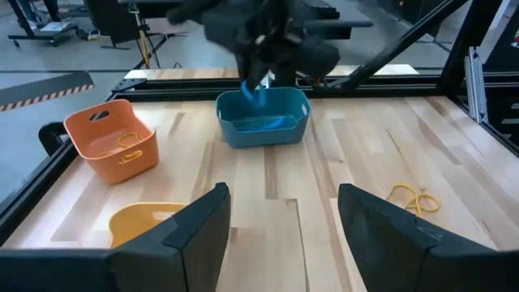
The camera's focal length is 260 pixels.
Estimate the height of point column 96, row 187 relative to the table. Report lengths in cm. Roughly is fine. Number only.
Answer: 0
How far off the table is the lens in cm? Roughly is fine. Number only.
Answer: 28
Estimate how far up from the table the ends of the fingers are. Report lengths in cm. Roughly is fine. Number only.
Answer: 20
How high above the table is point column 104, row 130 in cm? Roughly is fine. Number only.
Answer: 2
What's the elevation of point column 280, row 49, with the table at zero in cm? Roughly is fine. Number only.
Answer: 18
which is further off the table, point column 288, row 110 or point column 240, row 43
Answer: point column 240, row 43
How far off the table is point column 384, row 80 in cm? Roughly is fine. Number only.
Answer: 2
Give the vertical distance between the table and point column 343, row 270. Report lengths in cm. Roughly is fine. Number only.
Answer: 0
